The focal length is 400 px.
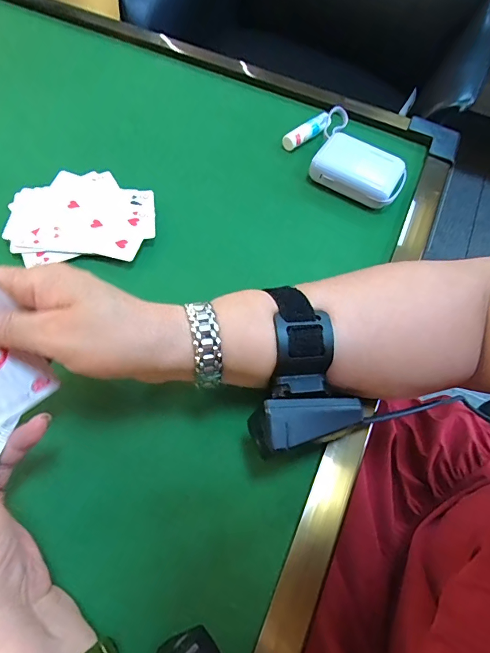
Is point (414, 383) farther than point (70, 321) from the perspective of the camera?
Yes

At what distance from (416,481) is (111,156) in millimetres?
451

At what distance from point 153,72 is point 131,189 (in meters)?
0.196

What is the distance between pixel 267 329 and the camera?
241mm

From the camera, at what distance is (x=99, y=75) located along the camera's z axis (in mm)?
463

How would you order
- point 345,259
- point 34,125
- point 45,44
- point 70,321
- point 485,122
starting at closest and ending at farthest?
point 70,321, point 345,259, point 34,125, point 45,44, point 485,122

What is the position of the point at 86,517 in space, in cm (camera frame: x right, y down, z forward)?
(-10.0, 12.1, 25.5)

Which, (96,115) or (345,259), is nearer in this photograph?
(345,259)

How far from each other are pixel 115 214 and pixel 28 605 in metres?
0.289

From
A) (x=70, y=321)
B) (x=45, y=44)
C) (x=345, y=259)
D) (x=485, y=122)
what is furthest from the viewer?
(x=485, y=122)

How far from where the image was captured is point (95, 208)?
1.187ft

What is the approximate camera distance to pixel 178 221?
367mm

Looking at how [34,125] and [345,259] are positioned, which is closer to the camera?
[345,259]

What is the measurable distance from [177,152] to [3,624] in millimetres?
391

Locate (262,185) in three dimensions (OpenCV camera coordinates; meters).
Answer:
(0.017, -0.139, 0.397)

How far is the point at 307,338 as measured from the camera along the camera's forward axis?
0.789 feet

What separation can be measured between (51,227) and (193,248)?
0.122m

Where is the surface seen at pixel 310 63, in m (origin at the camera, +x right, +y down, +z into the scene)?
(0.172, -0.697, 1.062)

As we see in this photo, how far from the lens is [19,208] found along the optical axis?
35.5cm

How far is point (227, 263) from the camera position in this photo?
0.360m

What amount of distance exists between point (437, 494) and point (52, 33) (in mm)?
692

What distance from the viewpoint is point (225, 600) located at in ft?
0.792

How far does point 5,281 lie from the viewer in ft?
0.740
